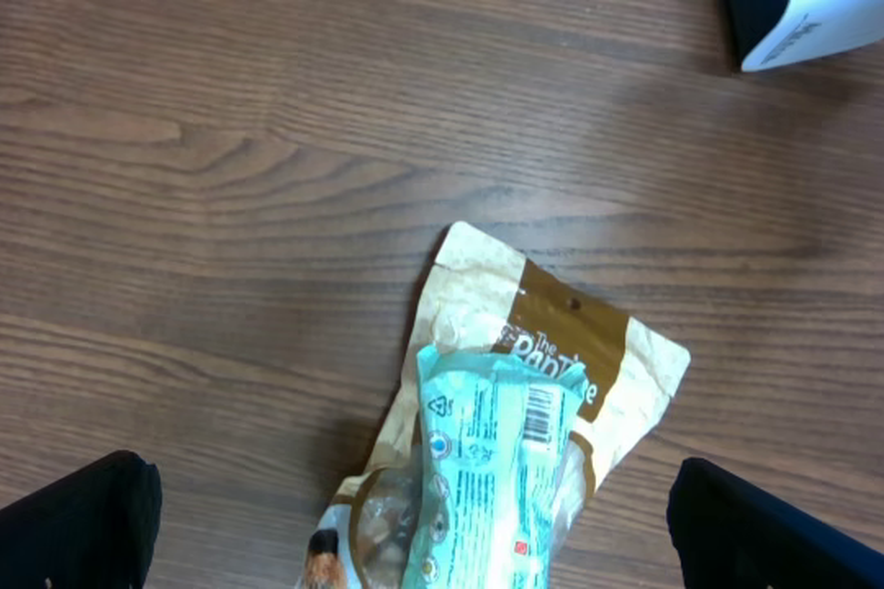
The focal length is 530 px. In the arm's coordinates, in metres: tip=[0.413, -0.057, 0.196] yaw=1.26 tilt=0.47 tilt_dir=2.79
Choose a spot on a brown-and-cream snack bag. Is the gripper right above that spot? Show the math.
Brown-and-cream snack bag: pixel (495, 308)
Where the gripper would land: (395, 361)
Gap right in the picture ~ 0.049 m
Gap up in the picture ~ 0.030 m
Picture right, in the arm's axes = (cos(yaw), sin(yaw)) = (cos(1.26), sin(1.26)) = (0.306, 0.952)
Picture up, in the arm's axes = (-sin(yaw), cos(yaw)) = (-0.952, 0.306)
Move = gap right * picture right + gap up * picture up = 0.049 * (0.306, 0.952) + 0.030 * (-0.952, 0.306) = (-0.014, 0.056) m
Goal = tip + move = (0.413, -0.057) + (-0.014, 0.056) = (0.399, -0.001) m
Distance to move = sqrt((-0.014)**2 + 0.056**2) = 0.058 m
Lined up (within 0.02 m)? 0.058 >= 0.02, so no
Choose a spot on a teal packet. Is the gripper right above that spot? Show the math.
Teal packet: pixel (498, 409)
Where the gripper would land: (395, 361)
Gap right in the picture ~ 0.047 m
Gap up in the picture ~ -0.016 m
Picture right, in the arm's axes = (cos(yaw), sin(yaw)) = (cos(1.26), sin(1.26)) = (0.306, 0.952)
Picture up, in the arm's axes = (-sin(yaw), cos(yaw)) = (-0.952, 0.306)
Move = gap right * picture right + gap up * picture up = 0.047 * (0.306, 0.952) + (-0.016) * (-0.952, 0.306) = (0.030, 0.040) m
Goal = tip + move = (0.413, -0.057) + (0.030, 0.040) = (0.443, -0.017) m
Distance to move = sqrt(0.030**2 + 0.040**2) = 0.050 m
Lined up (within 0.02 m)? 0.050 >= 0.02, so no
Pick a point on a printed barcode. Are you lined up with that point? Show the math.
Printed barcode: pixel (542, 400)
Where the gripper would land: (395, 361)
Gap right in the picture ~ 0.068 m
Gap up in the picture ~ -0.012 m
Picture right, in the arm's axes = (cos(yaw), sin(yaw)) = (cos(1.26), sin(1.26)) = (0.306, 0.952)
Picture up, in the arm's axes = (-sin(yaw), cos(yaw)) = (-0.952, 0.306)
Move = gap right * picture right + gap up * picture up = 0.068 * (0.306, 0.952) + (-0.012) * (-0.952, 0.306) = (0.032, 0.061) m
Goal = tip + move = (0.413, -0.057) + (0.032, 0.061) = (0.445, 0.004) m
Distance to move = sqrt(0.032**2 + 0.061**2) = 0.069 m
Lined up (within 0.02 m)? 0.069 >= 0.02, so no
